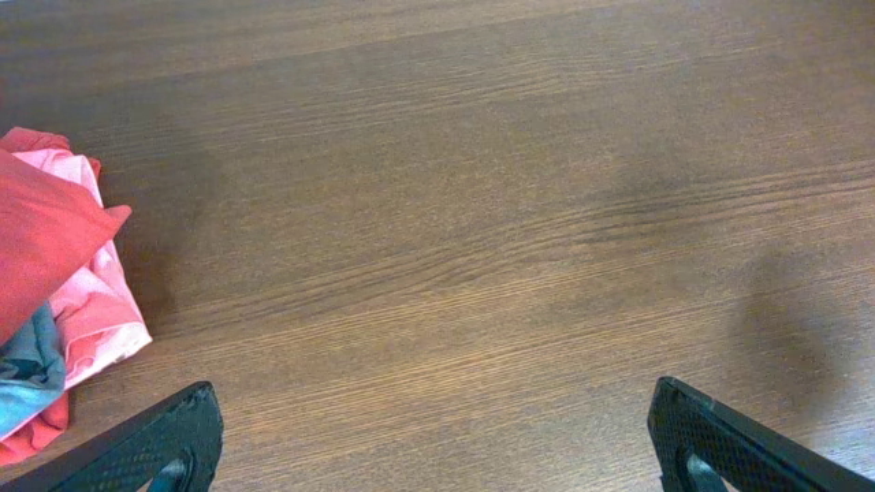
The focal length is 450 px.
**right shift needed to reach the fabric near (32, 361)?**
No.

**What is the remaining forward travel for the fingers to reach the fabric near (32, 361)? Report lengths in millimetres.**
133 mm.

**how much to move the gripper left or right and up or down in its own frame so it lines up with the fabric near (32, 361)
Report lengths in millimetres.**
Left: 241 mm; down: 104 mm.

